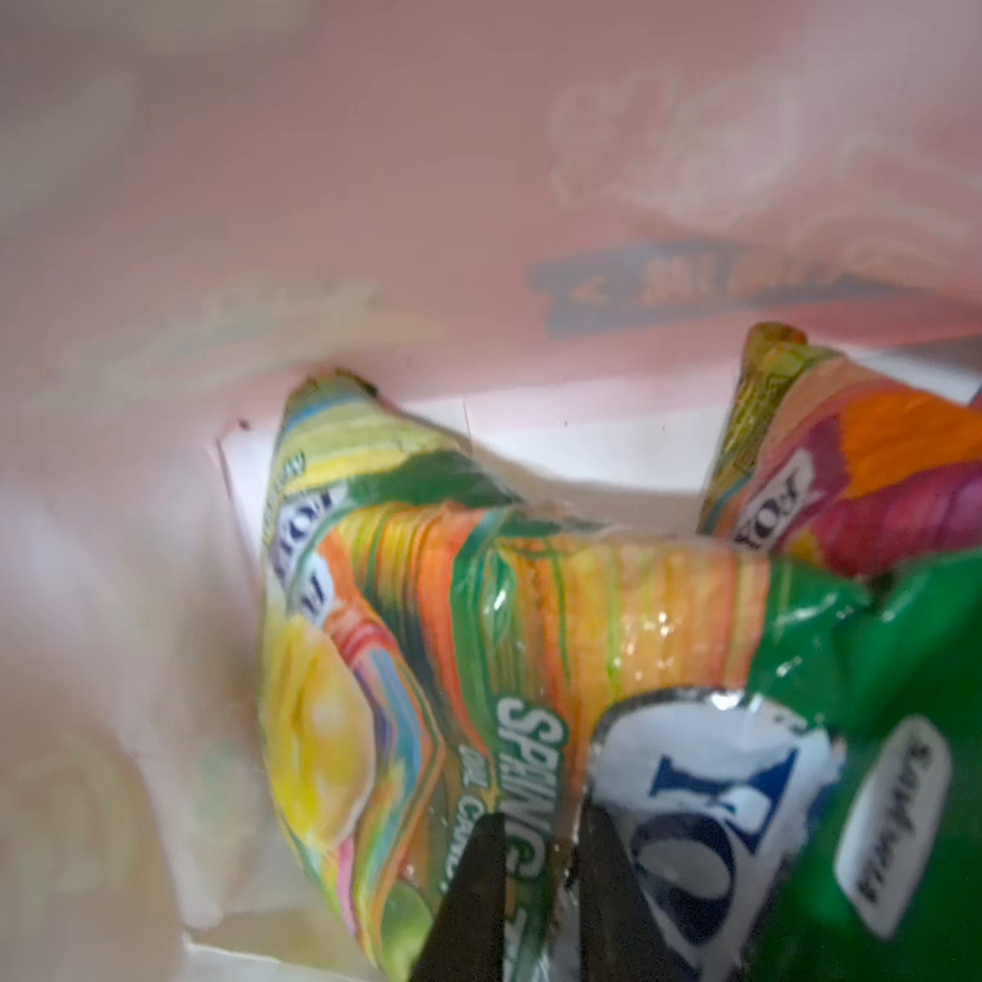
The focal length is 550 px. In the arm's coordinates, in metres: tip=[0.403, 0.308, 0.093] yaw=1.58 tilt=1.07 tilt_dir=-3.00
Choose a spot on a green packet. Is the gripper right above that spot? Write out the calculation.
Green packet: pixel (514, 647)
Where the gripper would land: (533, 844)
Error right in the image ≈ 0.002 m
Error up in the image ≈ 0.024 m
Image right, in the arm's axes = (cos(yaw), sin(yaw)) = (cos(1.58), sin(1.58)) = (-0.009, 1.000)
Image up, in the arm's axes = (-sin(yaw), cos(yaw)) = (-1.000, -0.009)
Move = error right × image right + error up × image up = 0.002 × (-0.009, 1.000) + 0.024 × (-1.000, -0.009) = (-0.024, 0.002) m
Target = tip + move = (0.403, 0.308) + (-0.024, 0.002) = (0.379, 0.310) m
Length of the move = √((-0.024)² + 0.002²) = 0.024 m
Lined up (within 0.02 m)? 0.024 ≥ 0.02, so no
